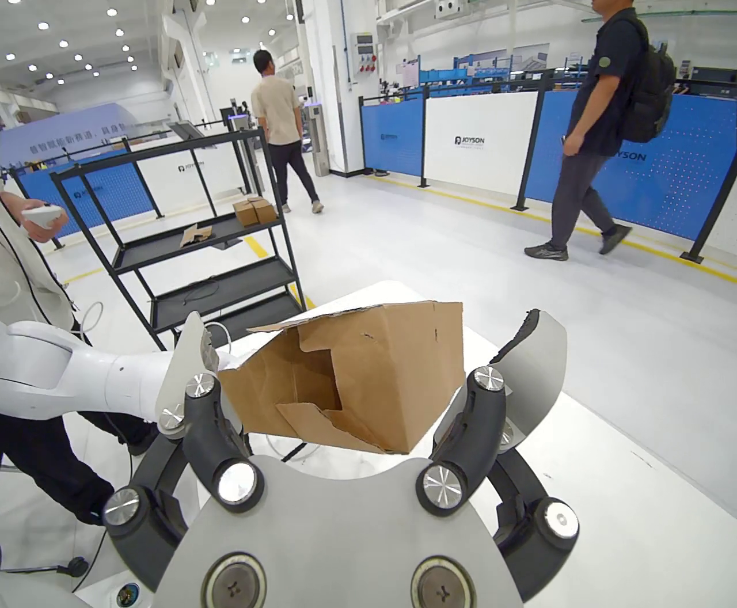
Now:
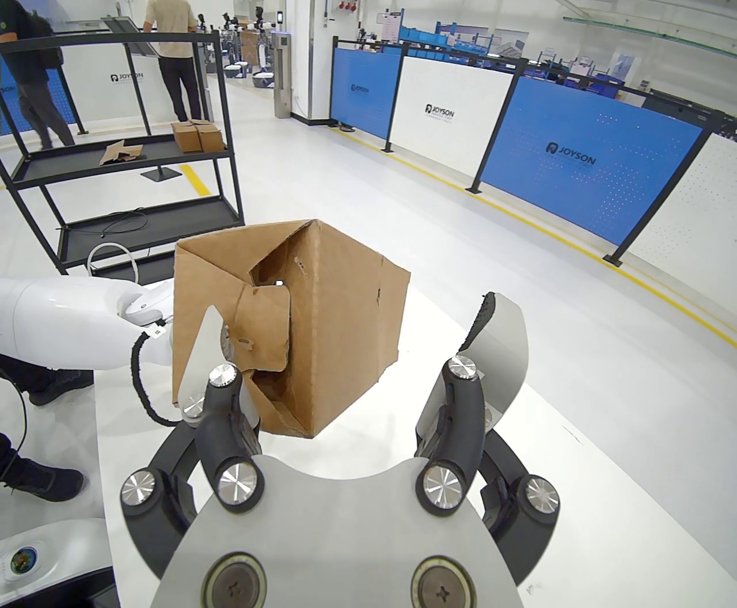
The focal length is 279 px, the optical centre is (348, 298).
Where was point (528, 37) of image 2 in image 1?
[550, 47]
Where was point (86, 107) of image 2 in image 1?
[161, 196]
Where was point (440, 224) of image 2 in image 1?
[487, 248]
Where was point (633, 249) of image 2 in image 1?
[713, 241]
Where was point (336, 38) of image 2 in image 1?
[361, 97]
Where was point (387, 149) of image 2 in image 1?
[423, 185]
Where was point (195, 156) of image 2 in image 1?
[253, 228]
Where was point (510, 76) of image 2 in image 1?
[535, 93]
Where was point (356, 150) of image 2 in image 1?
[393, 191]
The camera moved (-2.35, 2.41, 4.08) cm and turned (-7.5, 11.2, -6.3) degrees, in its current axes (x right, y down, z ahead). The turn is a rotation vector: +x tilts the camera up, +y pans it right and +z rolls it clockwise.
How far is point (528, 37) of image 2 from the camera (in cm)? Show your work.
In image 1: (550, 47)
Lens distortion: too large to triangulate
Depth by eye ≈ 299.9 cm
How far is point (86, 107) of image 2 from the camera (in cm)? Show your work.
In image 1: (161, 196)
Lens distortion: too large to triangulate
Depth by eye ≈ 300.1 cm
